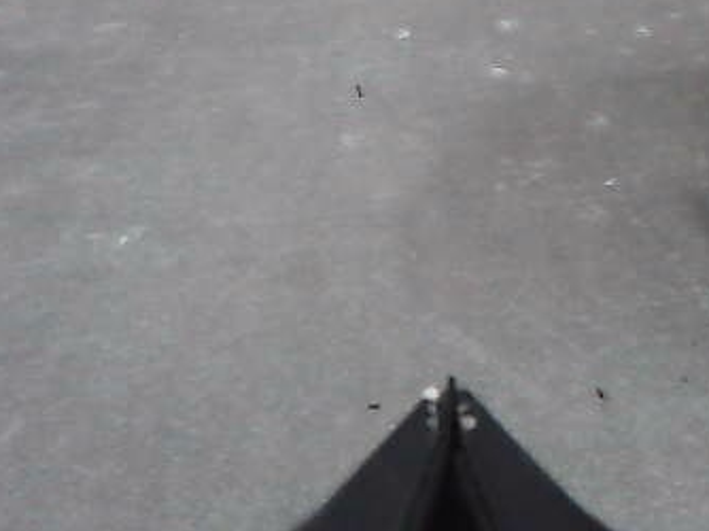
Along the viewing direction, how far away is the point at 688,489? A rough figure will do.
0.27 m
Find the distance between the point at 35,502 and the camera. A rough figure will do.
0.29 m
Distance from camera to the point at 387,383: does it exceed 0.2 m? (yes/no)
yes
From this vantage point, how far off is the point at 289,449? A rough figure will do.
0.30 m
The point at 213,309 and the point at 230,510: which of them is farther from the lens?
the point at 213,309
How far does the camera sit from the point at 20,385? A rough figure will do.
0.34 m
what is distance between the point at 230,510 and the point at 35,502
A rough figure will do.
0.06 m
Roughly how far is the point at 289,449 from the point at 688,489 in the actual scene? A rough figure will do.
0.12 m
